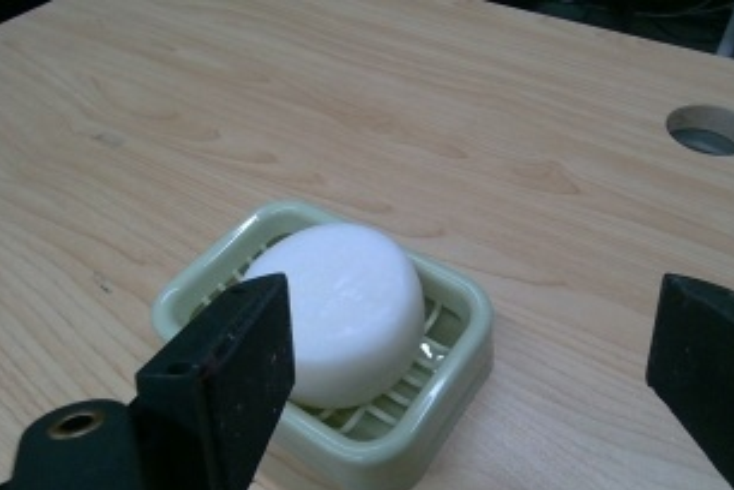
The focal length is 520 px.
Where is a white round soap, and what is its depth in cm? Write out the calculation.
Pixel: (346, 267)
Edge pixels: (313, 229), (376, 395)
Size in the image = √((376 - 313)² + (395 - 229)²) = 178 px
True size ≈ 6.6 cm
Distance = focal length · true size / size in the image = 520 · 6.6 / 178 = 19.3 cm
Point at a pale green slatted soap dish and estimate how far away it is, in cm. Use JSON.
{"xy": [370, 443], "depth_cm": 16.5}
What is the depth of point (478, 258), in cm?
25.3
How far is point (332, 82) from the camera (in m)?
0.358
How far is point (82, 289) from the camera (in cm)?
25.4
